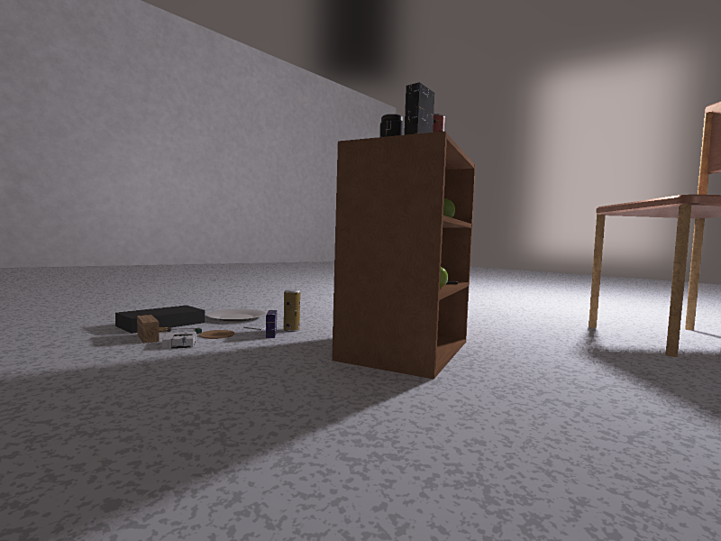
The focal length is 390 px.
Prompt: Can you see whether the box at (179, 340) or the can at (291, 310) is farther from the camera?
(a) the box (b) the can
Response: b

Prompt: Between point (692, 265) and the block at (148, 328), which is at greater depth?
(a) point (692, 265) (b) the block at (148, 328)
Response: a

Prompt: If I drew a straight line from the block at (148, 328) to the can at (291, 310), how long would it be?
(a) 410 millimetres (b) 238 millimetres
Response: a

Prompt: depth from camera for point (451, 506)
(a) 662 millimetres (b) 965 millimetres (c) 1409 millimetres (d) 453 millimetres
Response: d

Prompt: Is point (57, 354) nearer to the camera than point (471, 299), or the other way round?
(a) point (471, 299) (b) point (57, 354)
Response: b

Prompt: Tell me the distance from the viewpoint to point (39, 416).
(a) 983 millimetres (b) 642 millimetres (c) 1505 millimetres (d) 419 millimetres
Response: b

